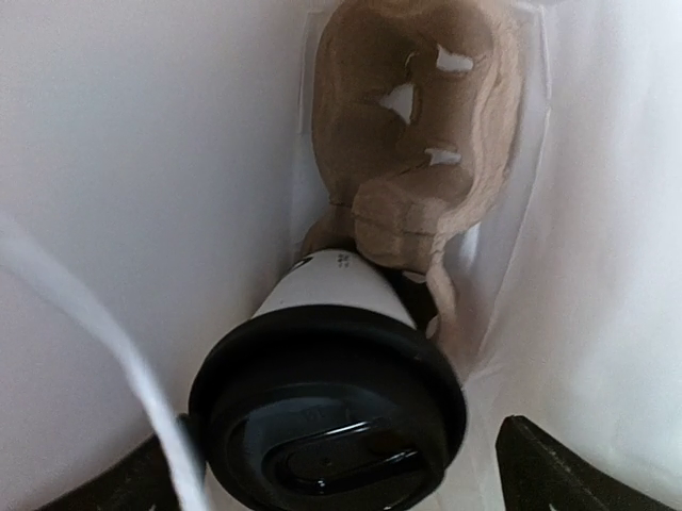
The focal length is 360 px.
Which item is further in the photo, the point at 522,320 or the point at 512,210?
the point at 522,320

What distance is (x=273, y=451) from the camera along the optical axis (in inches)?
3.44

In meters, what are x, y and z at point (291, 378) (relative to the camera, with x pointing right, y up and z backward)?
(-0.014, -0.031, -0.085)

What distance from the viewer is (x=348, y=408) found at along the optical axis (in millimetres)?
84

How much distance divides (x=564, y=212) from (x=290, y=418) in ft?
0.69

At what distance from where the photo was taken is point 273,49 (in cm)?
17.4

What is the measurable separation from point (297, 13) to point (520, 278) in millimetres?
214

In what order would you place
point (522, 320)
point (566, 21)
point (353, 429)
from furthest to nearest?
point (522, 320)
point (566, 21)
point (353, 429)

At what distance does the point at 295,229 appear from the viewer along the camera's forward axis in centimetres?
21.1

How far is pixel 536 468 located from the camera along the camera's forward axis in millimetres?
75

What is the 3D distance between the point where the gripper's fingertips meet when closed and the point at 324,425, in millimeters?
14

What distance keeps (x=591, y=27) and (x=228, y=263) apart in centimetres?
28.4

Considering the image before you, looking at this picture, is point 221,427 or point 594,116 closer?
point 221,427

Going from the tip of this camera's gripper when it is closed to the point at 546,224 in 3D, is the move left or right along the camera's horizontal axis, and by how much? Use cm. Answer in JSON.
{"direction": "right", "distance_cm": 12.8}

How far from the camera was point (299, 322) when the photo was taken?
0.321 ft

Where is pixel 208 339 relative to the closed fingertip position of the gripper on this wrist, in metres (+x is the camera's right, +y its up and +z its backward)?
(-0.100, -0.007, -0.147)

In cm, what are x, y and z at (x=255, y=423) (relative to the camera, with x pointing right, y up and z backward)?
(-2.4, -4.4, -8.5)

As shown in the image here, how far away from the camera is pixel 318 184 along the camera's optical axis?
0.20 metres

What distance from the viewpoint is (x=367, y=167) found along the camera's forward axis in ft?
0.56

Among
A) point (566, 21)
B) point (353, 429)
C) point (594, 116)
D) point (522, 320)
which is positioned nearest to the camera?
point (353, 429)

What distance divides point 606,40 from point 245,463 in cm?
29.4

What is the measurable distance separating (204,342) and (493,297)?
0.671 feet

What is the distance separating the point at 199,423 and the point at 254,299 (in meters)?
0.14

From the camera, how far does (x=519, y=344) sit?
24.2 centimetres

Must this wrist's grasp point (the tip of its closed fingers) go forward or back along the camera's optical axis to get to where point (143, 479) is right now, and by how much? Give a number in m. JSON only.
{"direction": "back", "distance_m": 0.029}

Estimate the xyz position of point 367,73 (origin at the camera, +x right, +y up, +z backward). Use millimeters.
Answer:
(10, 83, -153)

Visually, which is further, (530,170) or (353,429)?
(530,170)
